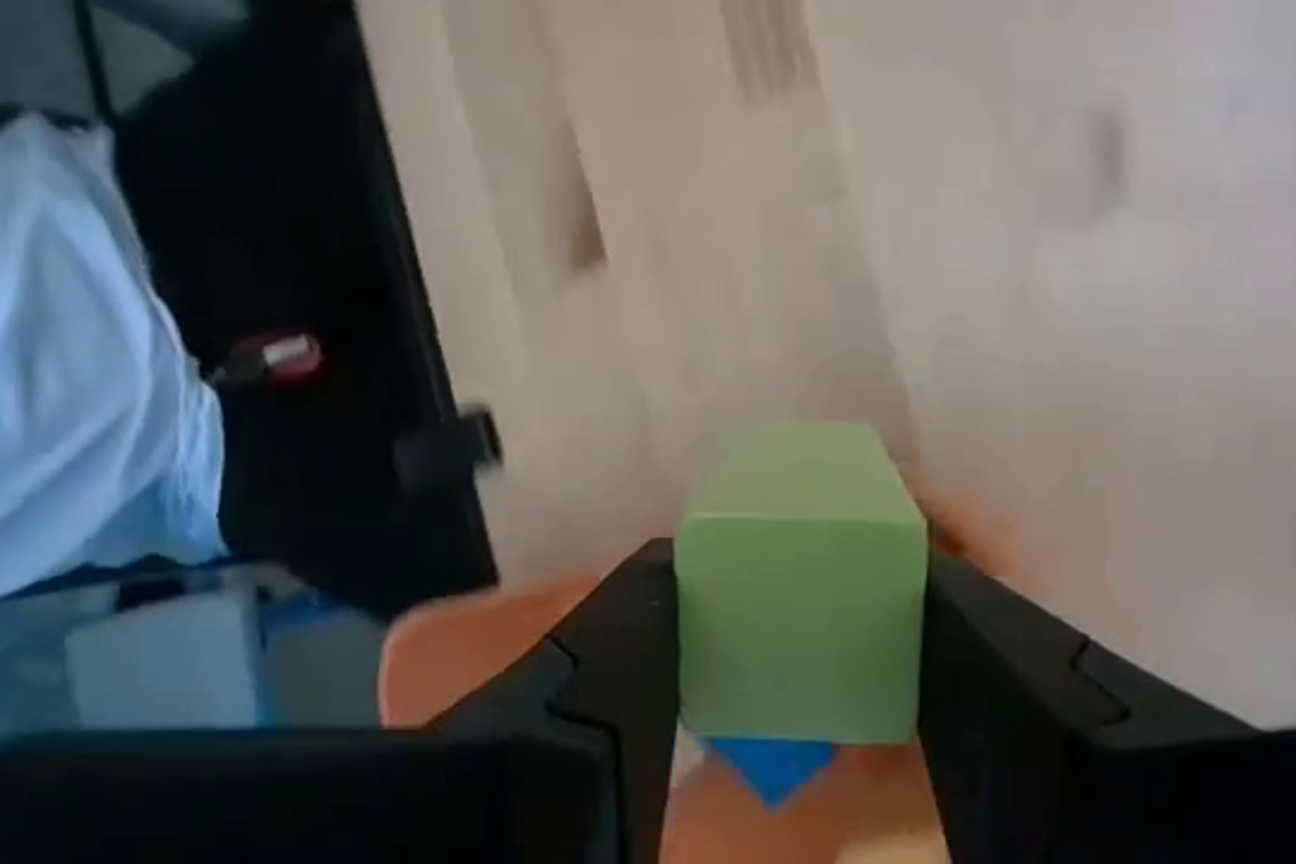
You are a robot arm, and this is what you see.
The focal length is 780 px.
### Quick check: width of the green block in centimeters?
2.9 cm

